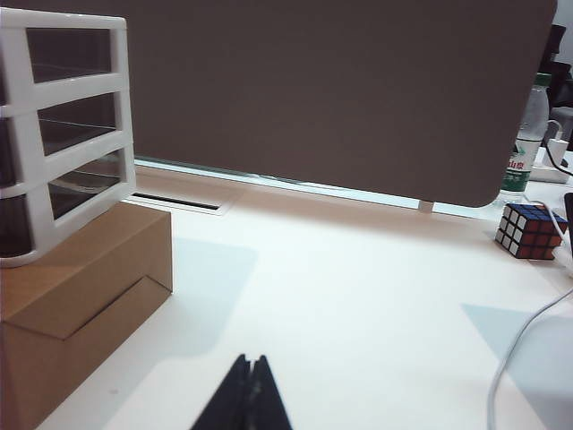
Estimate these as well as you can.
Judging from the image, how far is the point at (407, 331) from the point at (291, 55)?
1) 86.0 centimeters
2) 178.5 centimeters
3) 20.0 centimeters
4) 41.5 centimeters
4
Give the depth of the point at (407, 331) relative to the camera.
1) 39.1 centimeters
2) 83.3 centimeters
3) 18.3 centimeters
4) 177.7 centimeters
1
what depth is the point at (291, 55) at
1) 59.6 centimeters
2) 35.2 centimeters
1
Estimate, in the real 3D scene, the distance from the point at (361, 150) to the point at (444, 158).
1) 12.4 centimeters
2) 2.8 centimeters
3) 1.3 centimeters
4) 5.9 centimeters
1
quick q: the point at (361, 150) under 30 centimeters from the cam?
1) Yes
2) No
2
